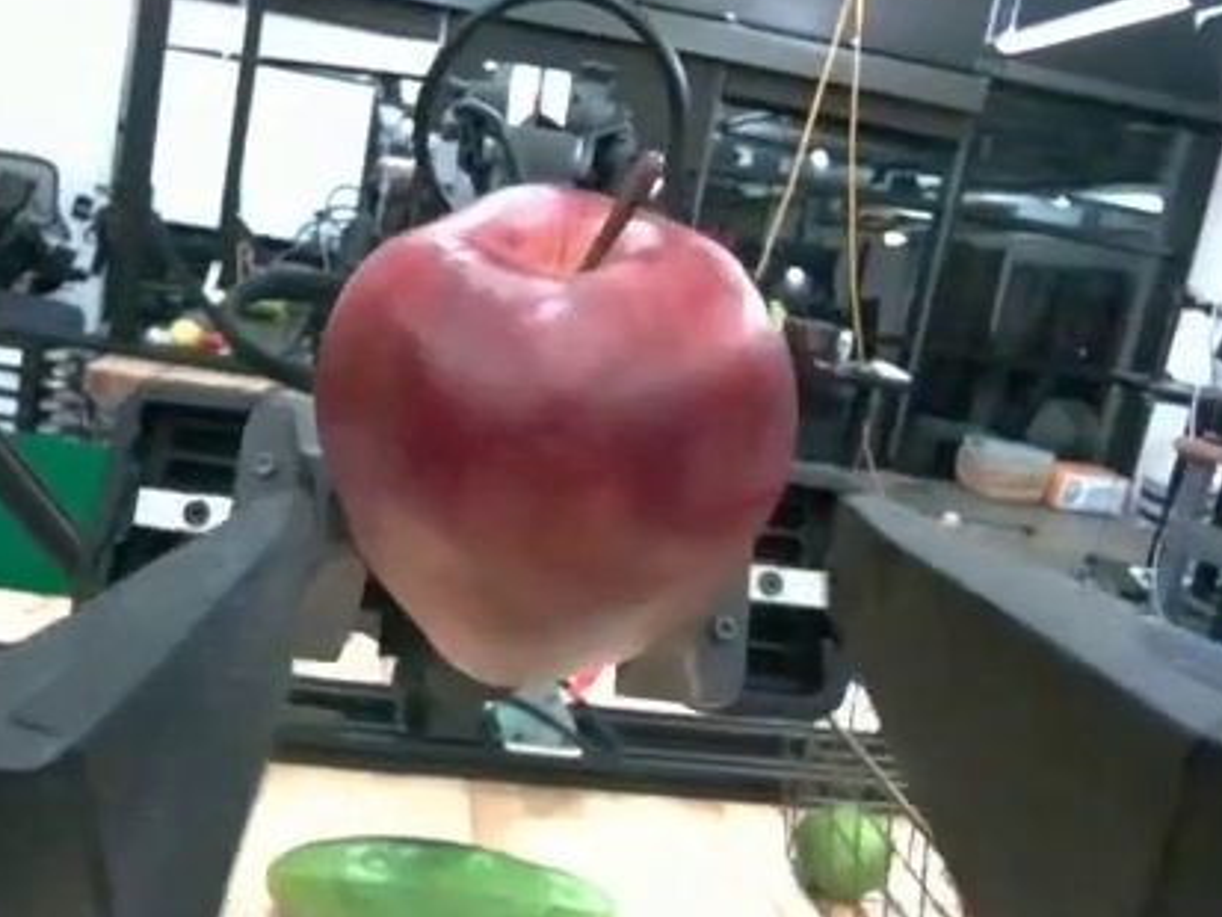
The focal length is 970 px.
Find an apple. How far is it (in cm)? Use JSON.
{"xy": [560, 427], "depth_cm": 10.9}
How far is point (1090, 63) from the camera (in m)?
4.712
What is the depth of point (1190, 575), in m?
3.360
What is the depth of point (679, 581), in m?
0.121
